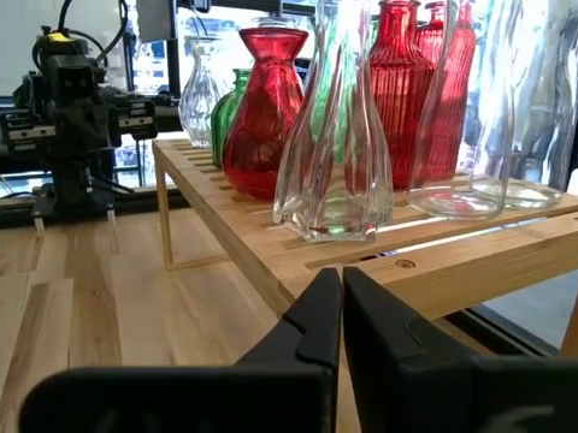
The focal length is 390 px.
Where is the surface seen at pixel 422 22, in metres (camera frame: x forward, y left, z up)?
(0.276, -0.096, 0.140)

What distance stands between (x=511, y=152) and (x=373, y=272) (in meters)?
0.144

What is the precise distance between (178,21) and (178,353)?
3.672ft

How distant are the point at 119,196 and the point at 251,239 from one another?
613mm

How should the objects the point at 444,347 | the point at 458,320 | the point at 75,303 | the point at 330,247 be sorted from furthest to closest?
the point at 75,303 > the point at 458,320 > the point at 330,247 > the point at 444,347

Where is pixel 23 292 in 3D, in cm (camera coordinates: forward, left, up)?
(45.7, 30.6, -8.8)

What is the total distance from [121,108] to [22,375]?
1.164 feet

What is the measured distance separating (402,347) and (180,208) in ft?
2.327

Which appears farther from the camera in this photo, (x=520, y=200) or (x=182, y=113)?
(x=182, y=113)

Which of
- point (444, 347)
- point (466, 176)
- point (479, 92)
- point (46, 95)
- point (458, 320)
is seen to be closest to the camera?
point (444, 347)

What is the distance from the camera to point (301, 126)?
19.2cm

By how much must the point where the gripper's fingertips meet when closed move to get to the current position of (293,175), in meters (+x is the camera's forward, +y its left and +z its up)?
(0.088, 0.012, 0.040)

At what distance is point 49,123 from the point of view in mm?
503

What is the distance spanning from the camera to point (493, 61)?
0.226m

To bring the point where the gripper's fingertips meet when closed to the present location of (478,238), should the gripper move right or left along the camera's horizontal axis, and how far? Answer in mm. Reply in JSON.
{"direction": "right", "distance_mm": 84}

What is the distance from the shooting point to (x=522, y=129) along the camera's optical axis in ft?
0.821

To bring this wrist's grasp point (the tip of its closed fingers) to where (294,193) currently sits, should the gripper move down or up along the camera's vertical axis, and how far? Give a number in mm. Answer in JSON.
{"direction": "up", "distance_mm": 31}

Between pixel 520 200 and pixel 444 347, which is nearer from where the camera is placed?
pixel 444 347

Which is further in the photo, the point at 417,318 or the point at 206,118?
the point at 206,118

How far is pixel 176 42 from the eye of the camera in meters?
1.390

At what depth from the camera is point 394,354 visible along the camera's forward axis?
60mm

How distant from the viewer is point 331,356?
60 mm

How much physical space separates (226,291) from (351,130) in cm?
32.8

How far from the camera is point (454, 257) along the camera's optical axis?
0.179 metres

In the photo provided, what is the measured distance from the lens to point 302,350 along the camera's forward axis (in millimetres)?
61

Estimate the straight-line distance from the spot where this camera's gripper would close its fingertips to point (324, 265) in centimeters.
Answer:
6.4

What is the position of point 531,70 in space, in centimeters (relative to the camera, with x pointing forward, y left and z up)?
(23.8, -15.3, 9.2)
